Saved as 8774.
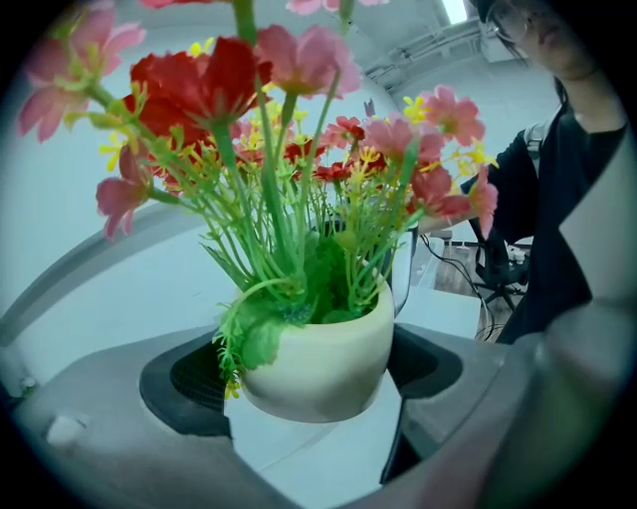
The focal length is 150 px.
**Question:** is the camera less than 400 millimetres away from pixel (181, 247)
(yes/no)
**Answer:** No

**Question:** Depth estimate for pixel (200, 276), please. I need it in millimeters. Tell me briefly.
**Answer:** Looks like 741 millimetres.

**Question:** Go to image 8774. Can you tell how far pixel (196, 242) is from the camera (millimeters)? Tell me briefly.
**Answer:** 722 millimetres, roughly.

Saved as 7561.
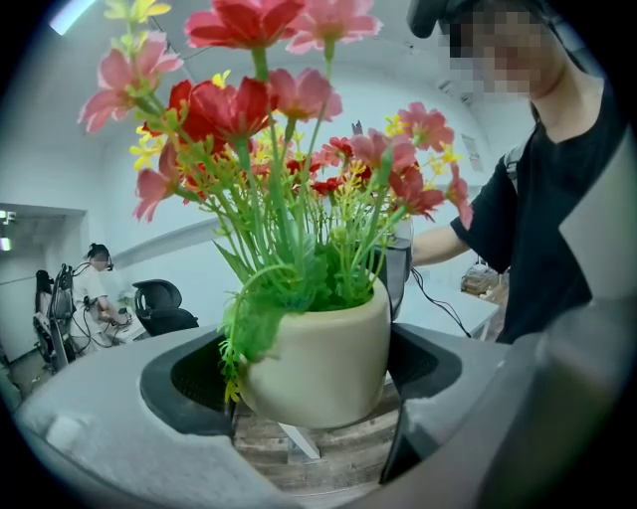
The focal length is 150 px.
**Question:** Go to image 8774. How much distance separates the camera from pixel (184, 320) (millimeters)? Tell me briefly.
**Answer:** Around 680 millimetres.

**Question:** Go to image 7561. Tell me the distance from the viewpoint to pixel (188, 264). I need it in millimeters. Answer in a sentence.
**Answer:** That's 1190 millimetres.

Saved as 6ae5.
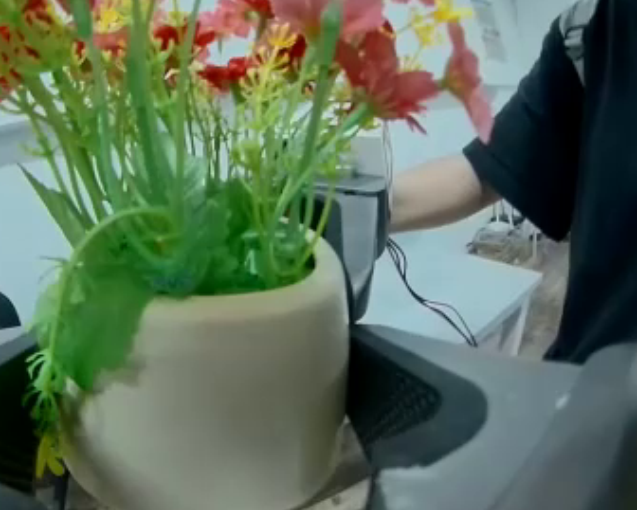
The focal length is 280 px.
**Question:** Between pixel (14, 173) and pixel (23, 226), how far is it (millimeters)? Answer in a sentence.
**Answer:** It's about 254 millimetres.

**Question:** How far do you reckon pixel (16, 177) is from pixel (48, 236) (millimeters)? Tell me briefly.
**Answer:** About 316 millimetres, straight-line.

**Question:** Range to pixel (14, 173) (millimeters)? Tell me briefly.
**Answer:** Close to 734 millimetres.

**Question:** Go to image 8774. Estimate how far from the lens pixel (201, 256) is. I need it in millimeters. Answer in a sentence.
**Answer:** That's 741 millimetres.

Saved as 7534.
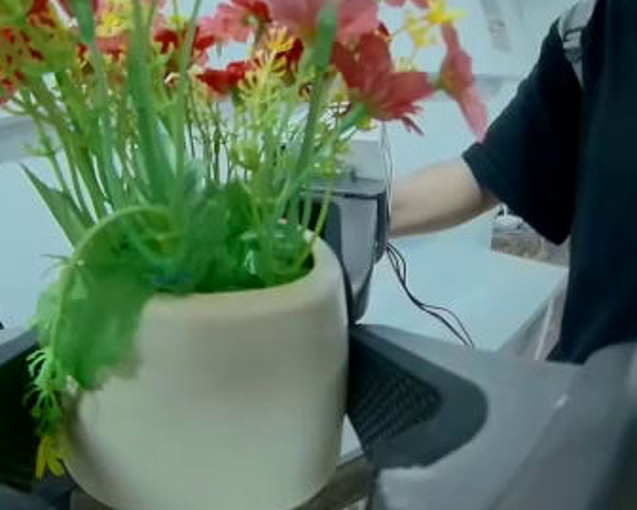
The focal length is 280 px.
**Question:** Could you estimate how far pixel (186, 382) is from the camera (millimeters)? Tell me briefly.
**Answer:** Around 62 millimetres.

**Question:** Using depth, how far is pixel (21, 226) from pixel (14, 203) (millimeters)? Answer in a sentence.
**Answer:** It's about 105 millimetres.

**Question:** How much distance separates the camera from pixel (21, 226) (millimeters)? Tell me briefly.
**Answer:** About 758 millimetres.

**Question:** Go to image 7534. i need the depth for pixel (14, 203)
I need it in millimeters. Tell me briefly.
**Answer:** Depth: 714 millimetres.

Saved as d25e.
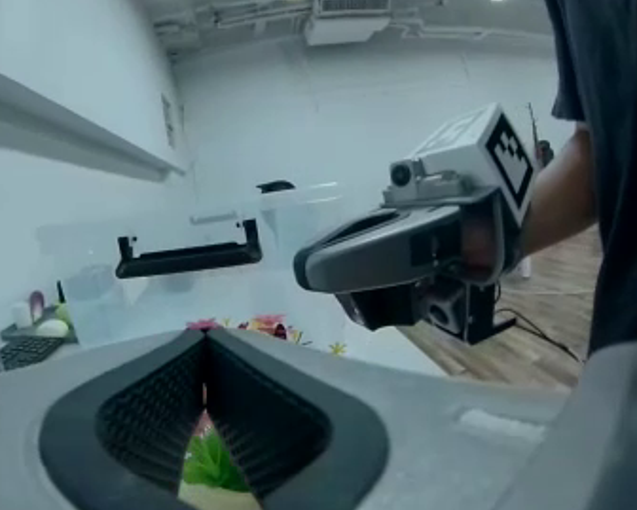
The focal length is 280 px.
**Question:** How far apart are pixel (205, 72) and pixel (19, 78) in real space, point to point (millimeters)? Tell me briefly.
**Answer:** About 3224 millimetres.

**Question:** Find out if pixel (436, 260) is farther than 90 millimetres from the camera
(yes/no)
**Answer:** Yes

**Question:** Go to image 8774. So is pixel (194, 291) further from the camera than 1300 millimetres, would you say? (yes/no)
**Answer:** No

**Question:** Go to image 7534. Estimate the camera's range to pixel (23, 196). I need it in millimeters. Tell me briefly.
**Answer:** 730 millimetres from the camera.

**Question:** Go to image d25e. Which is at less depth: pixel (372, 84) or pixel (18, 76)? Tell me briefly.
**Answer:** Looks like pixel (18, 76).

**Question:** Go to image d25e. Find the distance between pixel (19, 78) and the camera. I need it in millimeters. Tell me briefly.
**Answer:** About 416 millimetres from the camera.

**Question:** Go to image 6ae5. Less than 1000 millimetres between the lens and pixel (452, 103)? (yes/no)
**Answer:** No

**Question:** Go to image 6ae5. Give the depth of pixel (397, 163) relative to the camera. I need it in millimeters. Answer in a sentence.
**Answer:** Pixel (397, 163) sits about 1841 millimetres away.

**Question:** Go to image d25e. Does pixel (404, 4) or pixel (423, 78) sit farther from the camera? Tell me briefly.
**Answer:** Pixel (423, 78), I'd say.

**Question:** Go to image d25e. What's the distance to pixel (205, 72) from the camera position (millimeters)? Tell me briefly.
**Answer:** Around 3003 millimetres.

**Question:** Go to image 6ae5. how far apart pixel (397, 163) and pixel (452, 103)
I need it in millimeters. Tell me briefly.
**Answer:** ~808 millimetres

